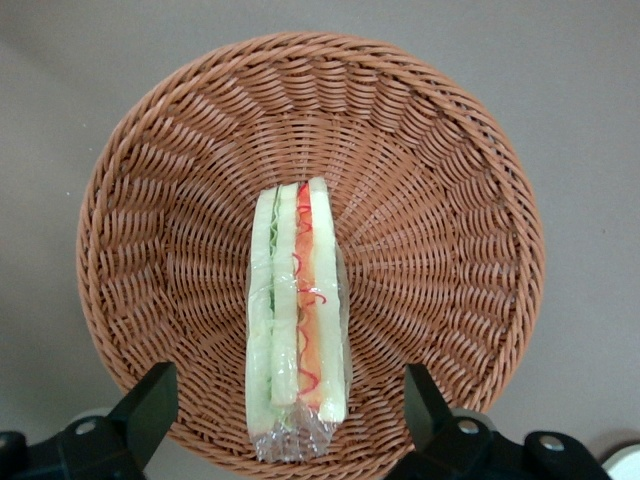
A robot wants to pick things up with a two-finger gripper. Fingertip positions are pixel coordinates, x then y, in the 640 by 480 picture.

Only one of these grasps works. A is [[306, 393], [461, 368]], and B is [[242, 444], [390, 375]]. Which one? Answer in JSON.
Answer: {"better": "B", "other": "finger_hits_object"}

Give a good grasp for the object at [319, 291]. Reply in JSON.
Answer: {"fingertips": [[240, 369], [354, 334]]}

